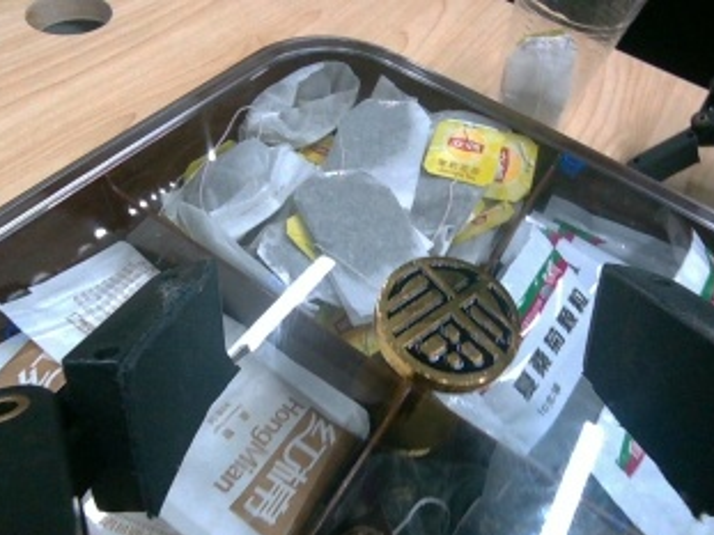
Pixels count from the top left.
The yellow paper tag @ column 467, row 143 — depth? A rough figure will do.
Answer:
approximately 20 centimeters
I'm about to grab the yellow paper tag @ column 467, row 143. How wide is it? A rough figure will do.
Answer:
approximately 3 centimeters
